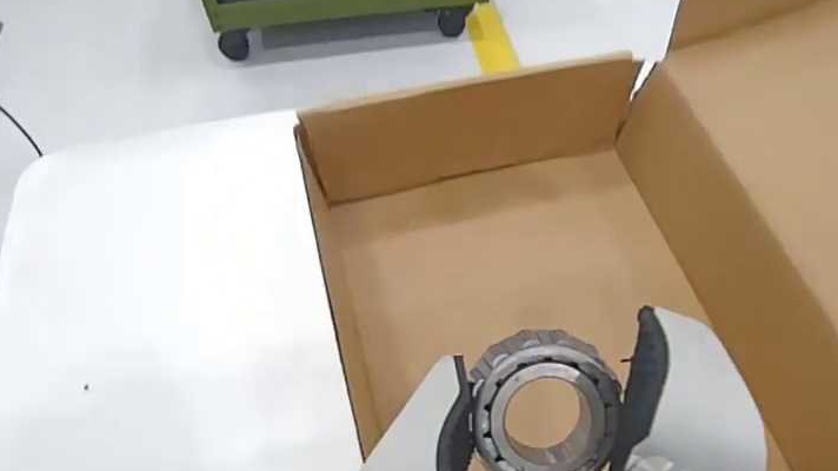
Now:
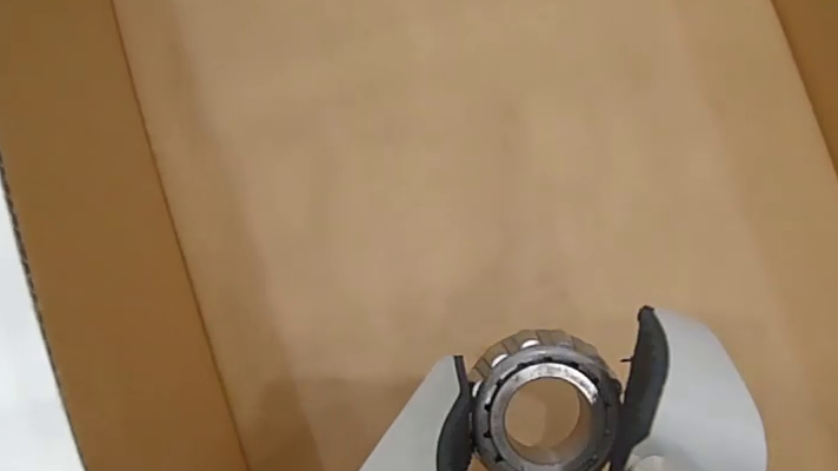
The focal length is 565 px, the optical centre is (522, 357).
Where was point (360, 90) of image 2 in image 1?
[463, 299]
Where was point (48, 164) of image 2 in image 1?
[334, 317]
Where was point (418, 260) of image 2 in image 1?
hidden
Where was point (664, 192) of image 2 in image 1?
[625, 347]
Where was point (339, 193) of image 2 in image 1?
[450, 348]
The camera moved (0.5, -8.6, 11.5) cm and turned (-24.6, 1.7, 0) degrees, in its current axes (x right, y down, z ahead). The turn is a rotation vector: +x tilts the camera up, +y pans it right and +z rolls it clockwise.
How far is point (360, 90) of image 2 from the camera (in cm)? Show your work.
Match in image 1: (463, 299)
Lens distortion: small
Corrected for the turn = (463, 299) rotated by (24.6, -1.7, 0) degrees = (435, 24)
Parallax in x = 435 - 360 = 75 px
Pixels from centre = 435 - 522 = -87 px
Depth = (focal length * move right - pixels from centre * move ahead) / parallax = (565 * 0.5 - (-87) * 11.5) / 75 = (282.5 - (-1000.5)) / 75 = 1283 / 75 = 17.1 cm
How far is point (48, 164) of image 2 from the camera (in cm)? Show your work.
Match in image 1: (334, 317)
Lens distortion: too large to triangulate
Estimated depth ~ 11.5 cm
